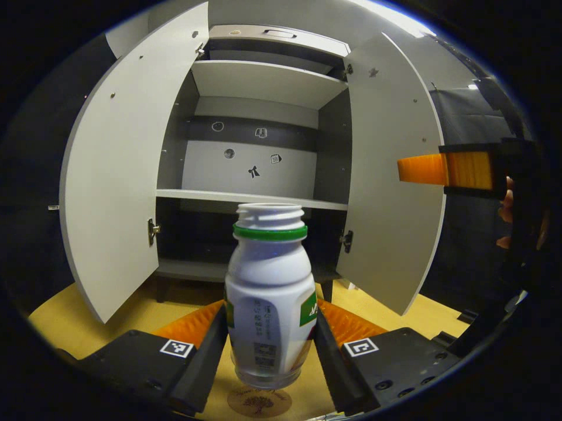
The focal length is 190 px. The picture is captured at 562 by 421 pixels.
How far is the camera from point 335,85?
0.472 m

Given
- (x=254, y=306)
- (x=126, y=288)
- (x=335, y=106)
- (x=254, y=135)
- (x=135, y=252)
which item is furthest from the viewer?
(x=254, y=135)

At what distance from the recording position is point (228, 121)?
0.615 meters

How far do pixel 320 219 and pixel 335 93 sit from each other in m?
0.518

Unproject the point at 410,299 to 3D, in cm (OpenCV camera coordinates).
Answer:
(23.1, 17.4, 23.4)

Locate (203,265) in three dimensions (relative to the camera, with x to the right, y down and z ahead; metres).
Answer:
(-0.197, 0.161, 0.431)

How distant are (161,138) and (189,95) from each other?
0.287 meters

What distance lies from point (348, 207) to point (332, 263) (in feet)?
0.602

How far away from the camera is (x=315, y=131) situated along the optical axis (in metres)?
0.713

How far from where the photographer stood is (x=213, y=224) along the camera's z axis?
62.6 centimetres

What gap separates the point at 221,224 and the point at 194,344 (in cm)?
59.0

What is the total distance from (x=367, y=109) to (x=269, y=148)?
0.400 m

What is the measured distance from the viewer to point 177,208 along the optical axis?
1.801 ft

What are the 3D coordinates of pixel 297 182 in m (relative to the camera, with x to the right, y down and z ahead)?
(0.066, -0.125, 0.718)

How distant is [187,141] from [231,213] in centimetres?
34.8

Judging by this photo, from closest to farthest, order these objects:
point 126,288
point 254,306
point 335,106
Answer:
1. point 254,306
2. point 126,288
3. point 335,106

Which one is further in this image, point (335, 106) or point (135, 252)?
point (335, 106)

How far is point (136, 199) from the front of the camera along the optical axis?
25.6 centimetres

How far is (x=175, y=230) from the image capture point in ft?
1.741

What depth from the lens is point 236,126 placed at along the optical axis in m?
0.626

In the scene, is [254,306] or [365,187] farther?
[365,187]

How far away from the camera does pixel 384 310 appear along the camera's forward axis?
450mm

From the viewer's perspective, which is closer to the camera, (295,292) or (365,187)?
(295,292)
